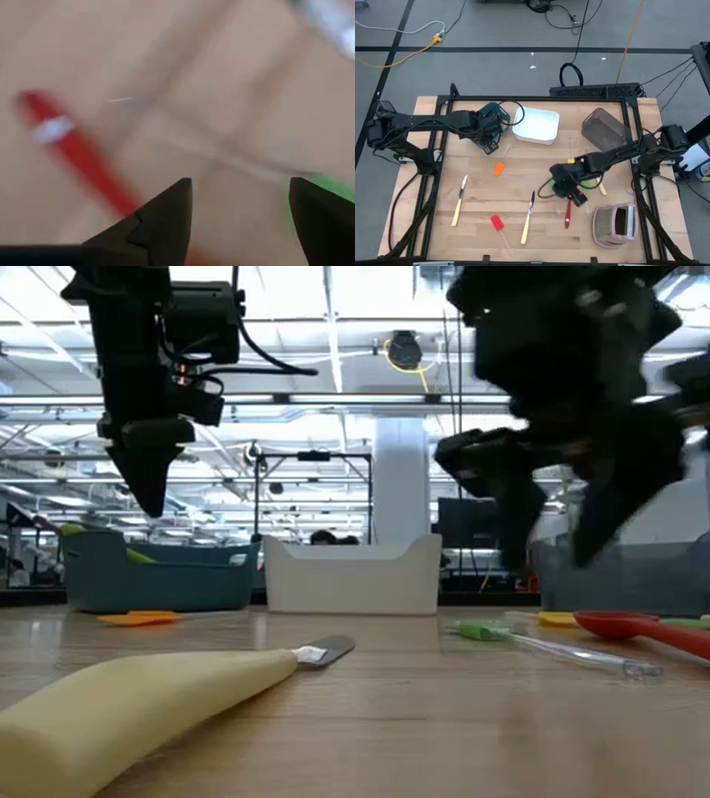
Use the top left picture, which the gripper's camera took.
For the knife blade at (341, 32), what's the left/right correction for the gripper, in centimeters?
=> 6.2 centimeters right
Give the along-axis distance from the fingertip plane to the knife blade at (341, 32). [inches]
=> 2.9 inches
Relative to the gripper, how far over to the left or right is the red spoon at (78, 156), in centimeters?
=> 8.6 centimeters left
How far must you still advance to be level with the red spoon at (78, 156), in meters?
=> 0.045 meters
